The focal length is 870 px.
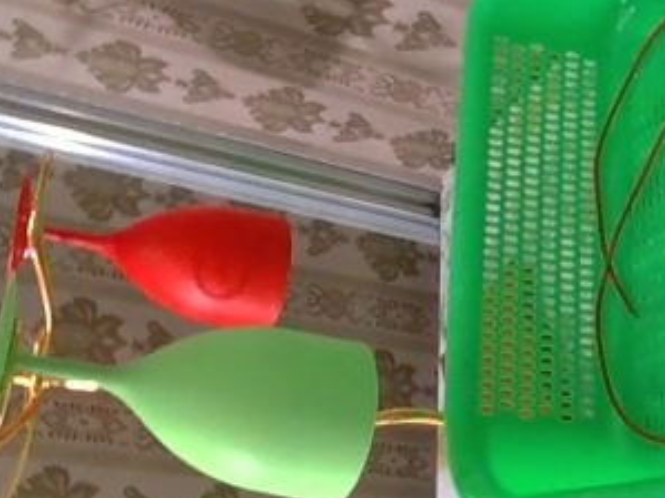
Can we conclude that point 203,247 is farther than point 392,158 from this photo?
No

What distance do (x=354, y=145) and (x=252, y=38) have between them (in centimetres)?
16.1

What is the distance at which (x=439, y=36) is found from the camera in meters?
0.671

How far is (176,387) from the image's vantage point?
1.284ft

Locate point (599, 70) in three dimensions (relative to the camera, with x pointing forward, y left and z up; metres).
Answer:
(0.570, -0.176, 0.118)

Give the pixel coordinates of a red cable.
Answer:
(608, 261)

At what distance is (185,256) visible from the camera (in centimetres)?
57.0

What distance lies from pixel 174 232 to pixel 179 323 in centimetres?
20.6

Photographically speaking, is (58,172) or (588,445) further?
(58,172)

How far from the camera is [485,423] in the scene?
47.3 cm

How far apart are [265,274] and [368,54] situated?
0.217 metres

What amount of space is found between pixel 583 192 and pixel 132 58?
38.3 centimetres

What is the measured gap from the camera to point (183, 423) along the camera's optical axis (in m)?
0.392

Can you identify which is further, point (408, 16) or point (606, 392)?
point (408, 16)

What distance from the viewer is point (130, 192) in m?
0.798

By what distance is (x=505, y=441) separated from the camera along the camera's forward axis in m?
0.465

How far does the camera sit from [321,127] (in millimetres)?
792

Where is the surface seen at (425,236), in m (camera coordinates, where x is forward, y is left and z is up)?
(0.879, -0.095, 0.012)
